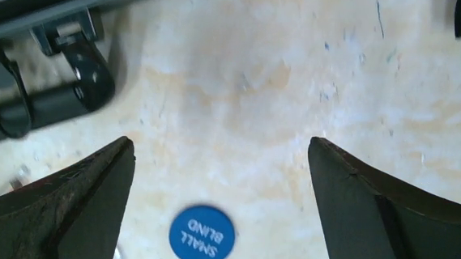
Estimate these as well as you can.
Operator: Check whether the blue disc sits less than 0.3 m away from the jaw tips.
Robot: yes
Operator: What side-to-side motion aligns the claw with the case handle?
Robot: left: 0.126 m
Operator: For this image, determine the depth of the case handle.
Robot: about 0.220 m
